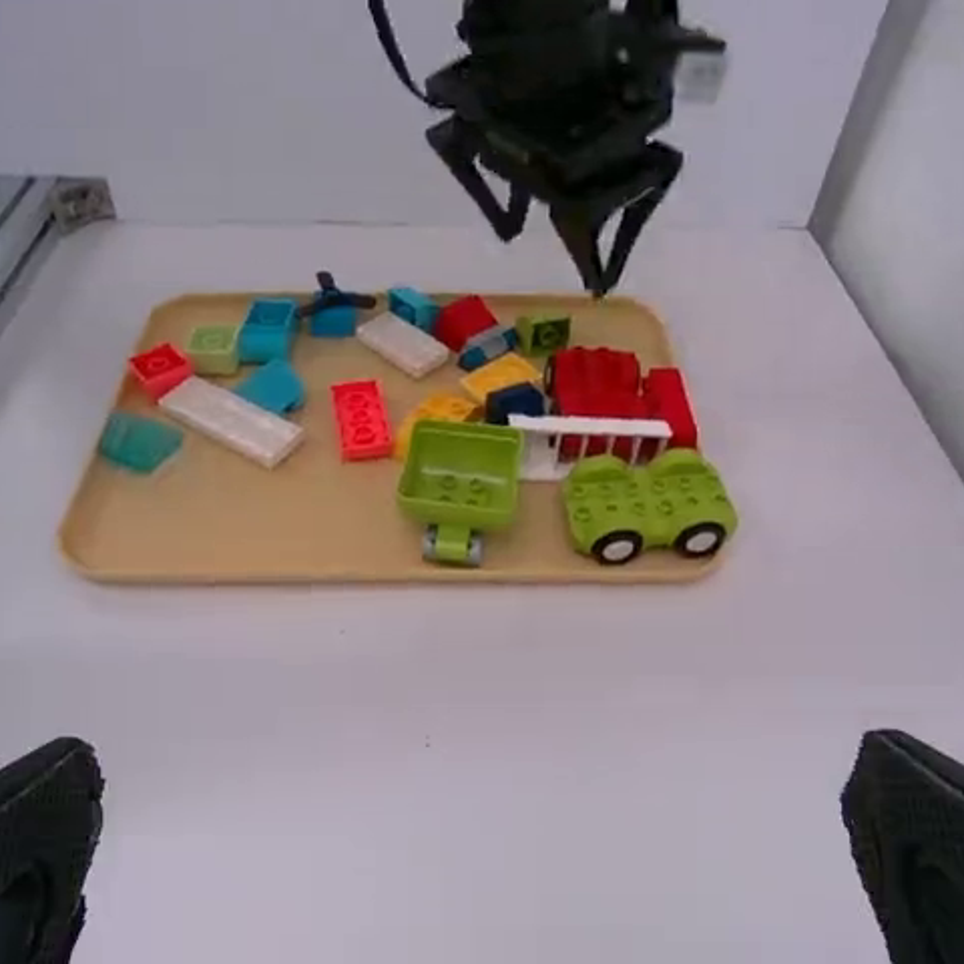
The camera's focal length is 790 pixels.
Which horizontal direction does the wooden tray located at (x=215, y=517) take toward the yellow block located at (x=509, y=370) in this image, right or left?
right
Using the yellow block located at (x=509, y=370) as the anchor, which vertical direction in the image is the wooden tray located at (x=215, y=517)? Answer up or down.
down
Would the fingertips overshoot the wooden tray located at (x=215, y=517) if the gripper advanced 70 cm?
yes
